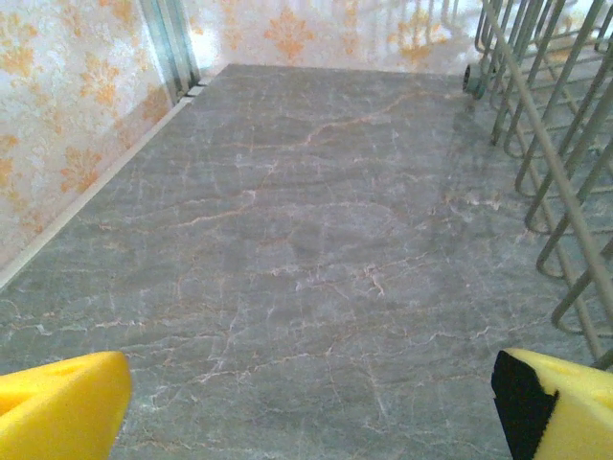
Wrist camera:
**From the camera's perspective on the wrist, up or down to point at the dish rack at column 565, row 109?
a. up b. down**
a

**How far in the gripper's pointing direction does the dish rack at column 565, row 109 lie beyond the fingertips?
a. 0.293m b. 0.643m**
a

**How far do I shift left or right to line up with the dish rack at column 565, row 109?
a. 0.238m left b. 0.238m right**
b

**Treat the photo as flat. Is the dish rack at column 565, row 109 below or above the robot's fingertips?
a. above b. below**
a

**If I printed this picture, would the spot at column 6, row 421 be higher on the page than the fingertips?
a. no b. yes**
a

